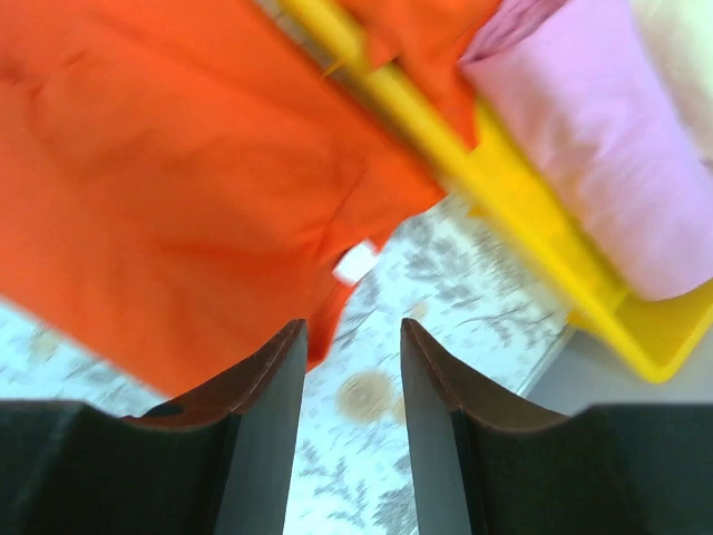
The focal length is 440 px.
Operator: Turn this picture through a half turn: is the cloth at column 593, row 122 then on the left or right of it?
A: right B: left
Robot: B: left
Operator: With the camera turning rightward, would whatever is at the centre of the current view leave the shot later or earlier than the cloth at column 593, row 122?
A: later B: earlier
Robot: B: earlier
